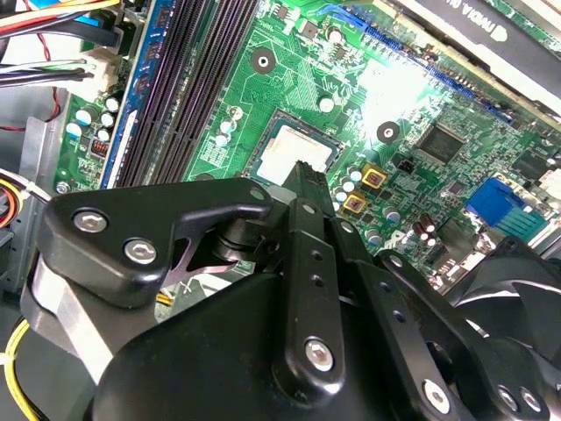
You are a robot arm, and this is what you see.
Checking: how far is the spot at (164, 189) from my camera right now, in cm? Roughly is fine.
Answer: 9
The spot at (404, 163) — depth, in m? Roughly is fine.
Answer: 0.18
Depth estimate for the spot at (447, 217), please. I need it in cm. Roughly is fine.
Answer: 21
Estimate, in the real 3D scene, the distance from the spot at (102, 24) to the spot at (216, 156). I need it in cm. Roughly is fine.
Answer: 8
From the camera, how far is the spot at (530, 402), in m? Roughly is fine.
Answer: 0.08
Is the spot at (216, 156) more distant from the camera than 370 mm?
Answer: No.
